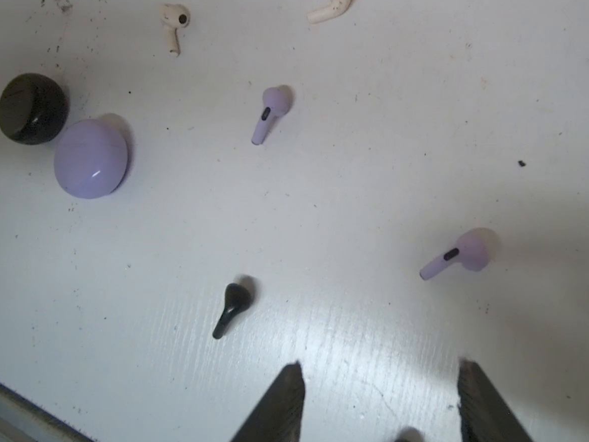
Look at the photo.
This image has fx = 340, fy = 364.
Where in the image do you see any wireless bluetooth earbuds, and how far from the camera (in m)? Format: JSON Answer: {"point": [269, 112], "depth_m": 0.208}
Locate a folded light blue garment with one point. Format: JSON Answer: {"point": null}
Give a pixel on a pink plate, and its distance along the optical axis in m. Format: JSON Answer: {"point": null, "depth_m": null}
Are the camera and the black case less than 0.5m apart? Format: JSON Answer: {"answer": true}
